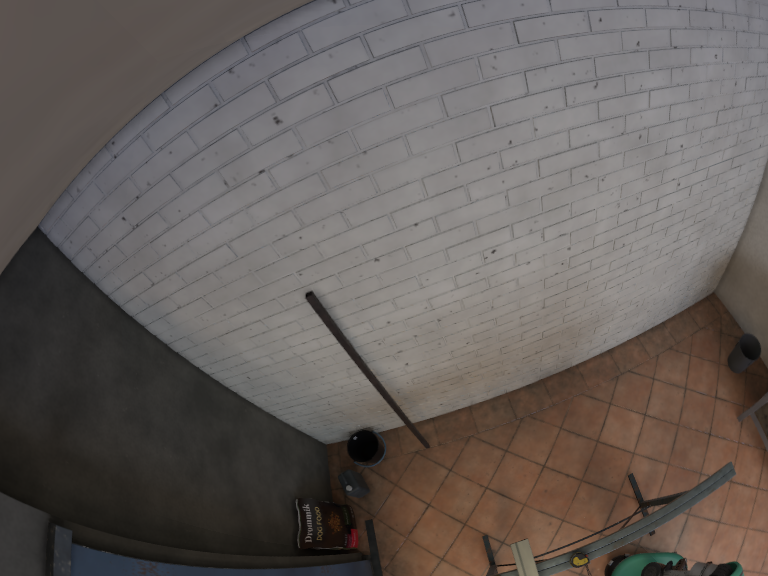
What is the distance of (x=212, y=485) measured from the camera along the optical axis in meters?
1.315

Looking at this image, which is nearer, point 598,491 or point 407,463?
point 598,491

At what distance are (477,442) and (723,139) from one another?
2519 mm

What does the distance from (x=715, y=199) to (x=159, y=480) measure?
3214 millimetres

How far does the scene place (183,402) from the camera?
1403 millimetres

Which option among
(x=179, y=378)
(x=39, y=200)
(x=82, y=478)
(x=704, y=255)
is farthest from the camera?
(x=704, y=255)

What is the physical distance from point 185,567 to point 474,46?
188.5 centimetres

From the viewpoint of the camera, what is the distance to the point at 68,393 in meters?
0.805

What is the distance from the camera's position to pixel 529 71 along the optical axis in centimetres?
79.9

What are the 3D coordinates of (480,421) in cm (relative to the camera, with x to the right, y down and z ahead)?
(73.0, 101.1, 233.2)

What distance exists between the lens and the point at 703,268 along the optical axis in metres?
1.712

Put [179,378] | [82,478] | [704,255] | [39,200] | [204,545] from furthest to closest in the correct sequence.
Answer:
1. [704,255]
2. [179,378]
3. [204,545]
4. [82,478]
5. [39,200]

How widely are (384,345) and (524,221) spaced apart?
0.899 meters

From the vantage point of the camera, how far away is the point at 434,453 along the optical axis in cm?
230.1

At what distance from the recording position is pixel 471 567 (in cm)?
164.6

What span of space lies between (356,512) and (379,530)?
0.240m

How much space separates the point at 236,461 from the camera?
5.148 ft

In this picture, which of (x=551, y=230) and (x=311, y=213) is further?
(x=551, y=230)

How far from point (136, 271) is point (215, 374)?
2.625 ft

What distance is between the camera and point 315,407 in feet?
6.864

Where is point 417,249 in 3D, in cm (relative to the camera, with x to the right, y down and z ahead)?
(12.6, -14.5, 125.3)

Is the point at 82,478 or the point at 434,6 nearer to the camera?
the point at 434,6

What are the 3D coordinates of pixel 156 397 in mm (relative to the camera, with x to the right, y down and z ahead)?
(-1053, 507, 1248)
